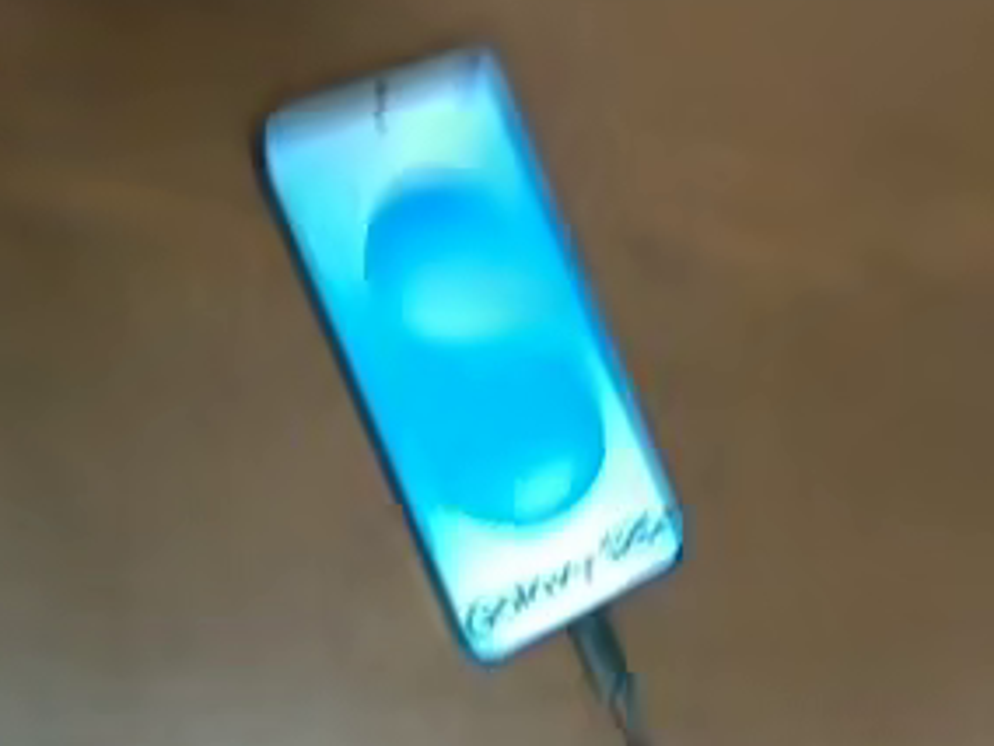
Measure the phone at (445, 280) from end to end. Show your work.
Real size: about 16.1 cm
Endpoints: (365, 82), (582, 614)
Size in pixels = sqrt((582 - 365)^2 + (614 - 82)^2) = 575 px
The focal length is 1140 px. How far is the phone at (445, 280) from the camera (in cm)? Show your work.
Depth = focal length * real size / size in pixels = 1140 * 16.1 / 575 = 31.9 cm
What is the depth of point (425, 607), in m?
0.315
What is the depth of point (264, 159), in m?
0.308
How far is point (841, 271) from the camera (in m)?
0.378
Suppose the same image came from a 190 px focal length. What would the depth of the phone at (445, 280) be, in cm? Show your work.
Depth = focal length * real size / size in pixels = 190 * 16.1 / 575 = 5.3 cm
